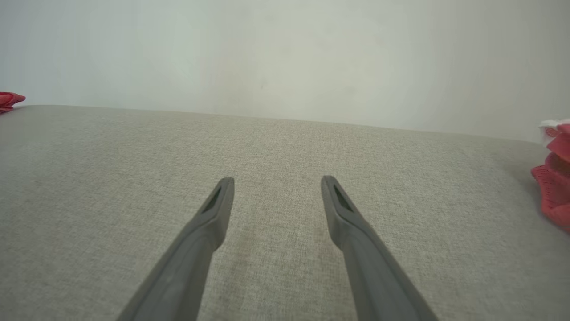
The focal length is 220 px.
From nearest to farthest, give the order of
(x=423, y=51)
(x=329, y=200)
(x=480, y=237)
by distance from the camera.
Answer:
(x=329, y=200) → (x=480, y=237) → (x=423, y=51)

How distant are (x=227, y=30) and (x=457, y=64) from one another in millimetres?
426

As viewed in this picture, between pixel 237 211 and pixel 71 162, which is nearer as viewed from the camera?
pixel 237 211

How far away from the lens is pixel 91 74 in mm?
517

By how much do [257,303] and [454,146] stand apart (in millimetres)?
272

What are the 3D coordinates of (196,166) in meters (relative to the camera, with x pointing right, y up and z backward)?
(-0.083, 0.010, -0.199)

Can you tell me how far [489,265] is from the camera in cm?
12.8

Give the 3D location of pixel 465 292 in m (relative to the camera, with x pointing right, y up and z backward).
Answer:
(0.099, -0.064, -0.116)

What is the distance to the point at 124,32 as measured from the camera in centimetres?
44.6

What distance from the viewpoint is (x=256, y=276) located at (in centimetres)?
12.1

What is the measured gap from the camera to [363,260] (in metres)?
0.071

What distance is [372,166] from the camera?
20.5 cm

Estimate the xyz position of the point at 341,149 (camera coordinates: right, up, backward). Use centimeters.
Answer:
(5.9, 2.9, -23.1)

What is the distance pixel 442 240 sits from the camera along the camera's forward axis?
0.141 metres

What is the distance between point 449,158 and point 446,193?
69mm

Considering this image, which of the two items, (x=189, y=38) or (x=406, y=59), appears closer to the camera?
(x=406, y=59)

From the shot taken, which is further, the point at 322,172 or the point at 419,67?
the point at 419,67

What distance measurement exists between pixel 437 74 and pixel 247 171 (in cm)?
41.0

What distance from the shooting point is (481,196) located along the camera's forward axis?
0.577 ft

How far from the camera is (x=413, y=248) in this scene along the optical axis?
0.136 m

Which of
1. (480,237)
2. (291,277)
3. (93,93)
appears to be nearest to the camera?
(291,277)

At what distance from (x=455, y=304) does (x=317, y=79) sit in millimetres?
416

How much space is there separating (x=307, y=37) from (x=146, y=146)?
1.100ft
